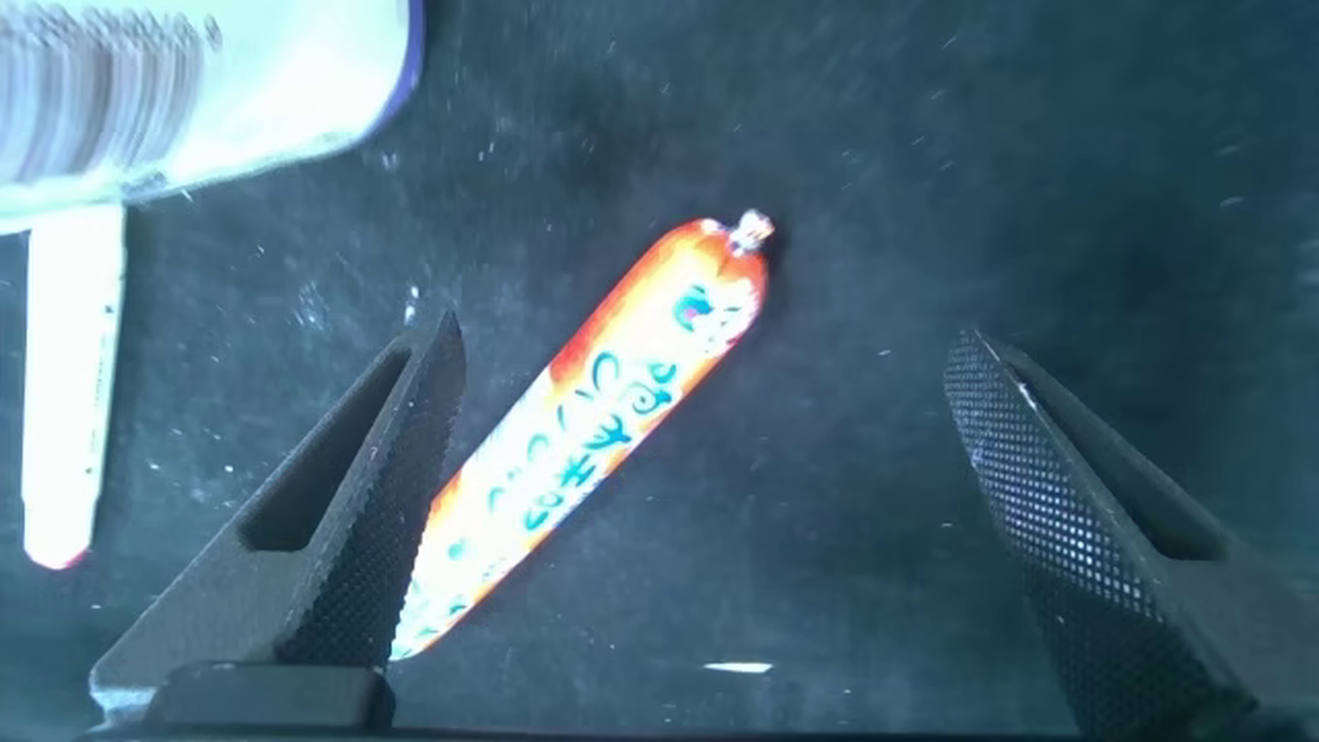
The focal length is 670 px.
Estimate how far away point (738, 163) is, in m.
0.143
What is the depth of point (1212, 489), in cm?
16.0
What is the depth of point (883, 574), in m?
0.187
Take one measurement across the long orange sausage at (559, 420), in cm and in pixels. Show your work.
Physical size: about 2.6 cm
Edge pixels: (528, 392), (613, 468)
Size in the image = sqrt((613 - 528)^2 + (468 - 392)^2) = 114 px
